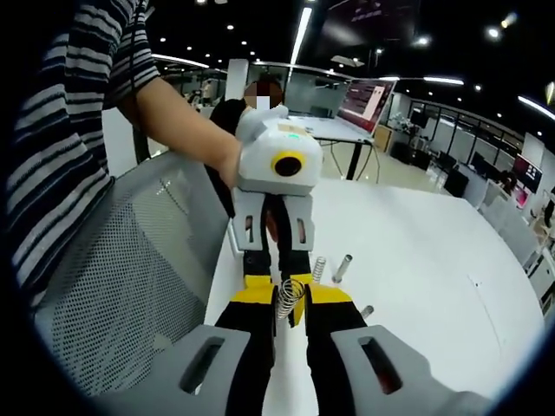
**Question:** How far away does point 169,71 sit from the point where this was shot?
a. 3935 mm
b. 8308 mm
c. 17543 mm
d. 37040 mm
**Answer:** a

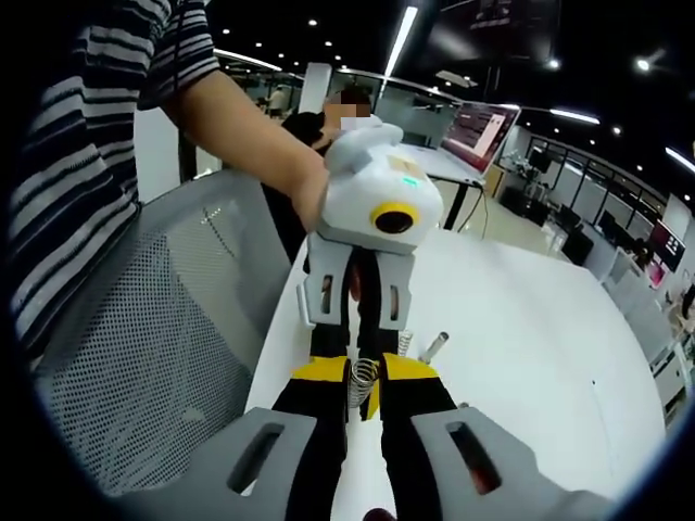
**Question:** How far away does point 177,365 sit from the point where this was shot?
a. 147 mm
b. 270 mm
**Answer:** a

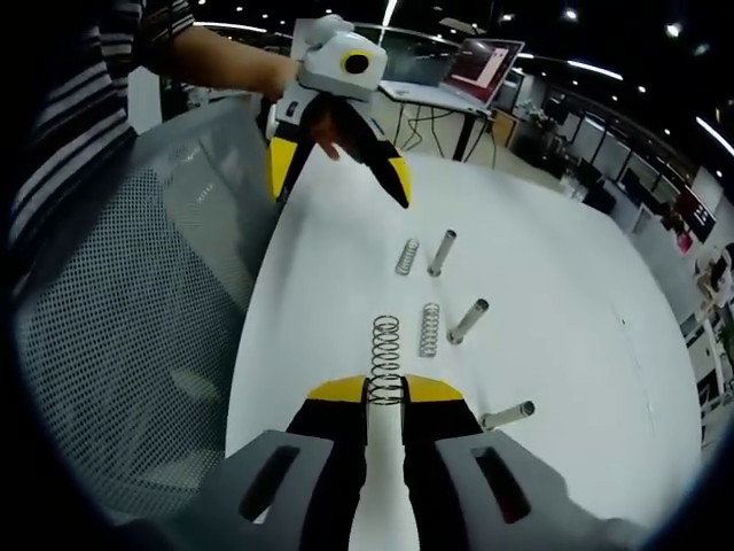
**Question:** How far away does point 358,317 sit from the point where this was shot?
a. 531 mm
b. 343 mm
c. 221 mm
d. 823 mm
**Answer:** c

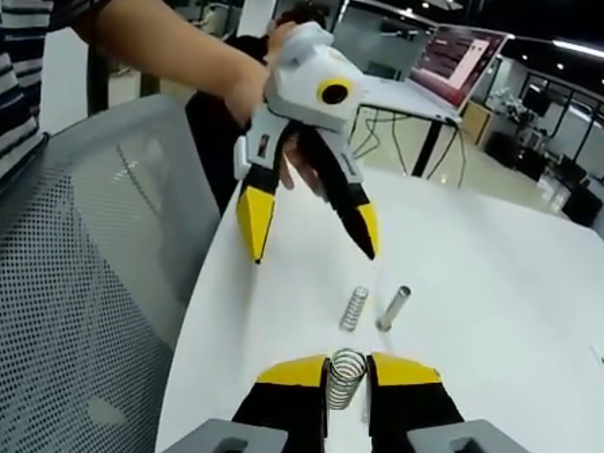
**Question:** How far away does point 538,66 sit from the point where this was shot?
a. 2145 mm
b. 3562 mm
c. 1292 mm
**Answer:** b

